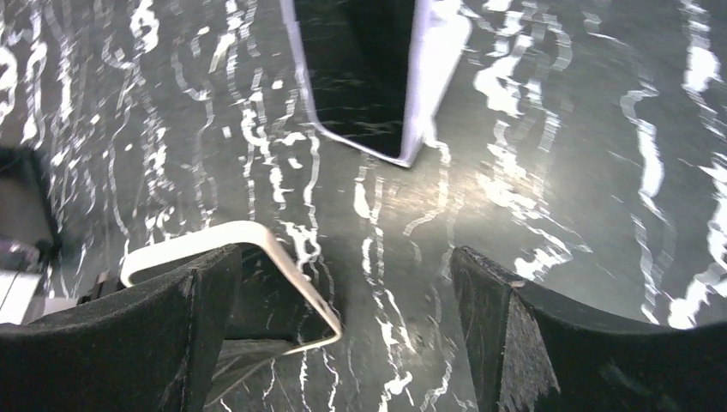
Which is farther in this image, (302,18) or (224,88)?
(224,88)

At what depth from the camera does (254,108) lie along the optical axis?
31.3 centimetres

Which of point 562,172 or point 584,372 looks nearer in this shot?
point 584,372

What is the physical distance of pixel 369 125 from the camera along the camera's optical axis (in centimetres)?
24.0

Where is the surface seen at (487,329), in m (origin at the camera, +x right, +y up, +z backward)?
(0.036, -0.035, -0.108)

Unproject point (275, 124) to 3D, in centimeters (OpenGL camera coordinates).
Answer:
(-7.3, 7.0, -30.8)

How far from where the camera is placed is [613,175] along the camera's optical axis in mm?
250

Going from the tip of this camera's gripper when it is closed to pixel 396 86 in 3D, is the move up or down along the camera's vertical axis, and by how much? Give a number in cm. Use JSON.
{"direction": "up", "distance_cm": 8.3}

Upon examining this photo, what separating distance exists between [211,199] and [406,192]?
0.168 metres

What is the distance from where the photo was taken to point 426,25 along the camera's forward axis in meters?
0.162

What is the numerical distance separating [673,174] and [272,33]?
0.316m

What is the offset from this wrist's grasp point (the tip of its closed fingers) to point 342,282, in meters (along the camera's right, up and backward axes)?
(-0.009, -0.039, -0.140)

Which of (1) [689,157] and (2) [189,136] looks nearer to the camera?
(1) [689,157]

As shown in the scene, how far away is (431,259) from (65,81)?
15.32 inches

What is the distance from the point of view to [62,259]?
353 mm

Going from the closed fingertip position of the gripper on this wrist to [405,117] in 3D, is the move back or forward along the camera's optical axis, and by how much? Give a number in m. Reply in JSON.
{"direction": "forward", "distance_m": 0.065}

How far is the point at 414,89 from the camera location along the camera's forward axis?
0.195 meters

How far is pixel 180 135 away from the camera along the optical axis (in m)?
0.328

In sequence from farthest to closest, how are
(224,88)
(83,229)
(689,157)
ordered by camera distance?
1. (83,229)
2. (224,88)
3. (689,157)

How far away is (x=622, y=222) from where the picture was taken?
0.248 metres

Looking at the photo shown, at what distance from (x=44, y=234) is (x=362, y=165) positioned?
31.4cm

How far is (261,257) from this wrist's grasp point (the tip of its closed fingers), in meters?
0.055

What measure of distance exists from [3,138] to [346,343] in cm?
40.5

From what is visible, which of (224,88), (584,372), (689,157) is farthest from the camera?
(224,88)

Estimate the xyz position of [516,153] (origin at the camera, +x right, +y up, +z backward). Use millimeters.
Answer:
(109, 40, -265)

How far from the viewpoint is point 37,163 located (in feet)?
1.192

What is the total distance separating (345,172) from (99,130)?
0.246 m
